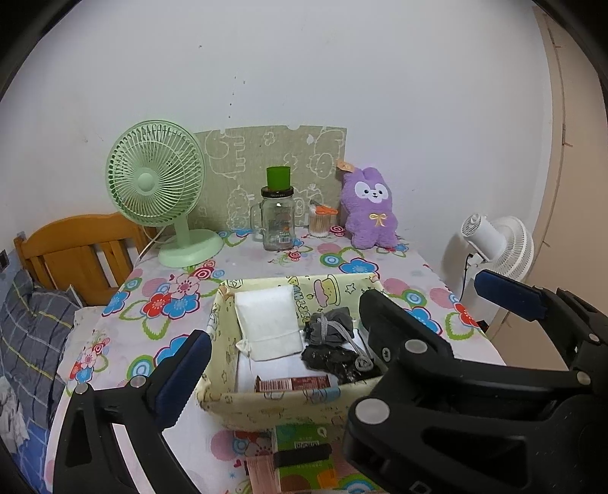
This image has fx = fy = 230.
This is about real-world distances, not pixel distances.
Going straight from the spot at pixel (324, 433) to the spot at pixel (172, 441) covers 171 mm.
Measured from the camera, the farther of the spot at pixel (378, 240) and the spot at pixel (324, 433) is the spot at pixel (378, 240).
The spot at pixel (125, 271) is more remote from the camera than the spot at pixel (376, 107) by 113 mm.
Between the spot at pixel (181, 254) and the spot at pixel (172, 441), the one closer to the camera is the spot at pixel (172, 441).
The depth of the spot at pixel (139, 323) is 317 mm.
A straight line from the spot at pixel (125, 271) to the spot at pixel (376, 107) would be 916 mm long.
